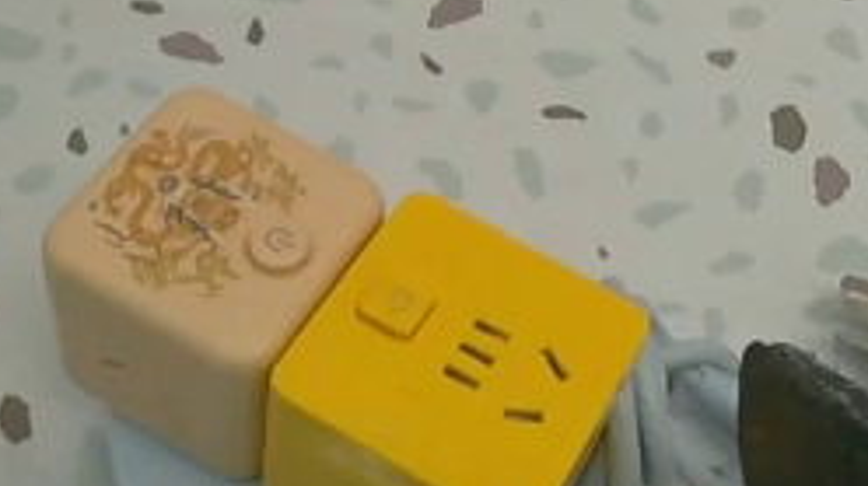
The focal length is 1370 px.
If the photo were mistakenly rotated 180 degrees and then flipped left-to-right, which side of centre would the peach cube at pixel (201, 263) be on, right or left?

left

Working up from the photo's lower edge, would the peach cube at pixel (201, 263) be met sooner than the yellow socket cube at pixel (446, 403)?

no

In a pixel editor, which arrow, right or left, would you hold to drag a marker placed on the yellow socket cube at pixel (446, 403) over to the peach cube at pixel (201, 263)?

left

